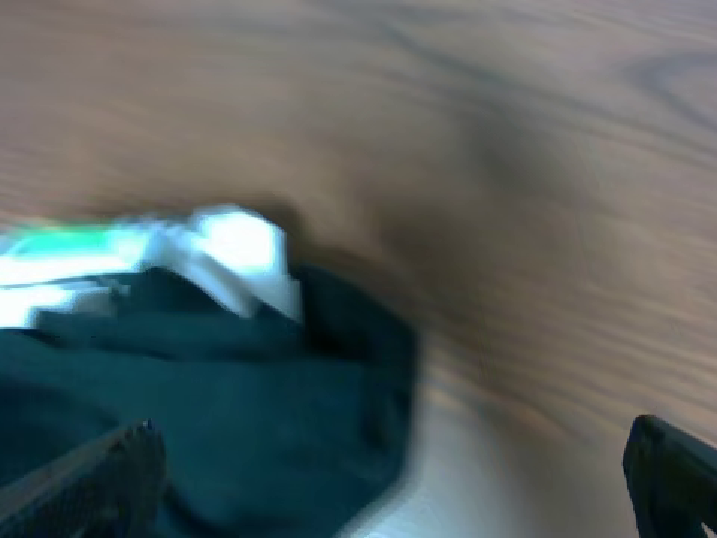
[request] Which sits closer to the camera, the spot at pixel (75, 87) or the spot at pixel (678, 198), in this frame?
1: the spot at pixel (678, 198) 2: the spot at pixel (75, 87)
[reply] 1: the spot at pixel (678, 198)
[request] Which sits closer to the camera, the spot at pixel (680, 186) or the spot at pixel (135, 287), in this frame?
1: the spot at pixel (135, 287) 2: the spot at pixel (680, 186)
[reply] 1: the spot at pixel (135, 287)
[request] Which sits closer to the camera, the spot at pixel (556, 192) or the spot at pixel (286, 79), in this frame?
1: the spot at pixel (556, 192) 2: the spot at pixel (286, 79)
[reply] 1: the spot at pixel (556, 192)
